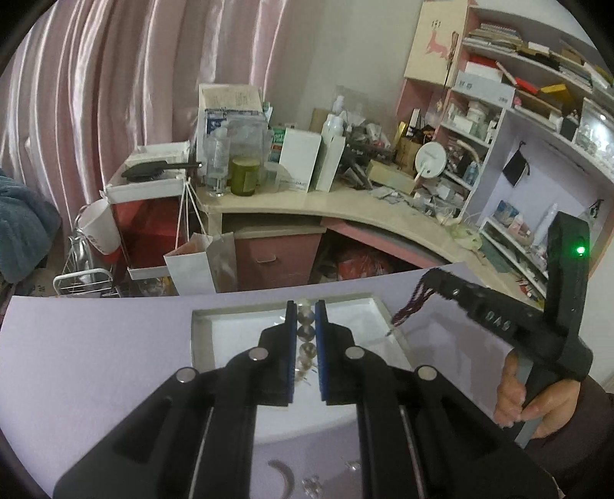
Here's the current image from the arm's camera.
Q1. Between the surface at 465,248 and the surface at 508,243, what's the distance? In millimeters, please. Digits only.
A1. 244

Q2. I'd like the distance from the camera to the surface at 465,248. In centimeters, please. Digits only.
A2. 72.3

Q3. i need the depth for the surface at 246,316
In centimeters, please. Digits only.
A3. 32.4

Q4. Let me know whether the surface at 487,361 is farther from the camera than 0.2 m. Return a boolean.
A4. True

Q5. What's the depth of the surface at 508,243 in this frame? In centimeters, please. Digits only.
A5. 69.7

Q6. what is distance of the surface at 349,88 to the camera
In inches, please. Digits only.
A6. 34.0

